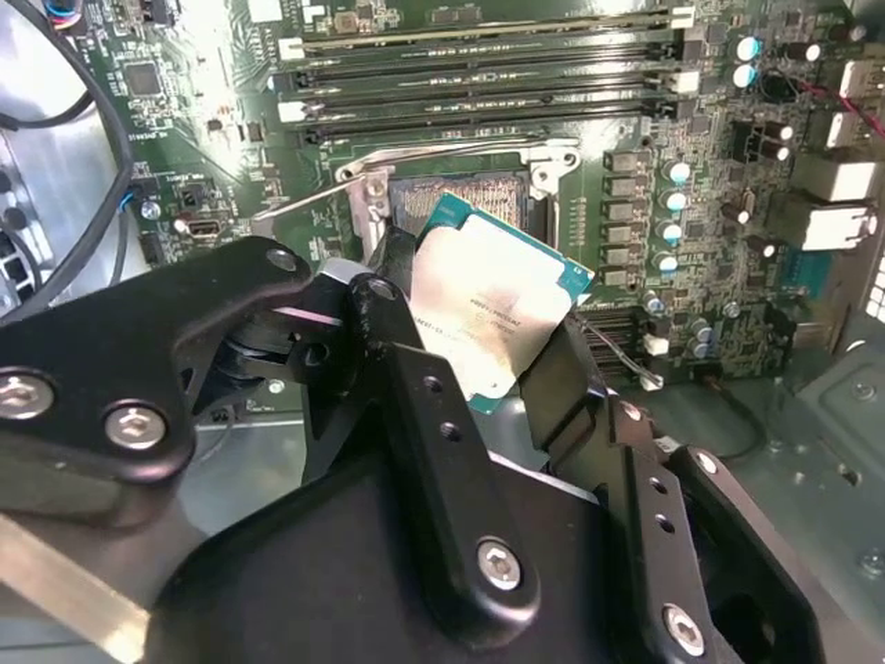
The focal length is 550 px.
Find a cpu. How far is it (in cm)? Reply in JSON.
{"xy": [491, 307], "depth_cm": 14.2}
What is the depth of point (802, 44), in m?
0.209
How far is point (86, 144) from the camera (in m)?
0.237
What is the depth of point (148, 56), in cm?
21.1
